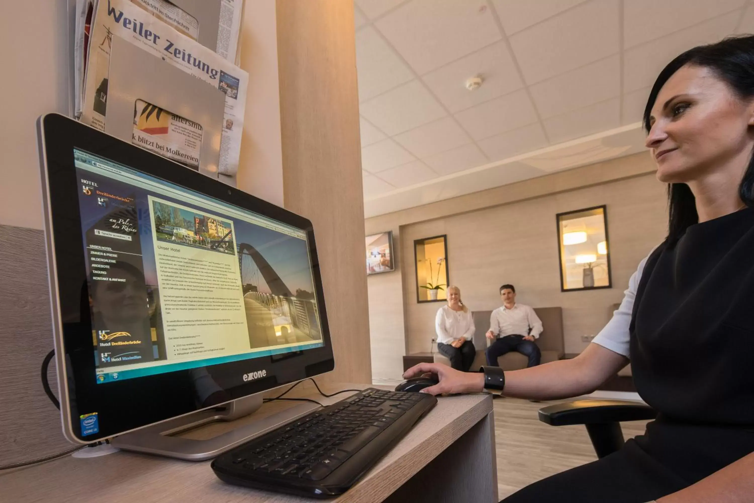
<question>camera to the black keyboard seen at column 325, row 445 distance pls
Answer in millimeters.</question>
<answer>610 mm</answer>
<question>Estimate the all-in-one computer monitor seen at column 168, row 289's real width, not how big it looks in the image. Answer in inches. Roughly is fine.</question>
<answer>21 in</answer>
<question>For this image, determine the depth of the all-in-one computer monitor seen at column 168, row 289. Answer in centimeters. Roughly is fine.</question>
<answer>70 cm</answer>
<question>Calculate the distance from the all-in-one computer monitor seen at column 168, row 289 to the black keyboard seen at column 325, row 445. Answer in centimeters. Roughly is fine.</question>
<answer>33 cm</answer>
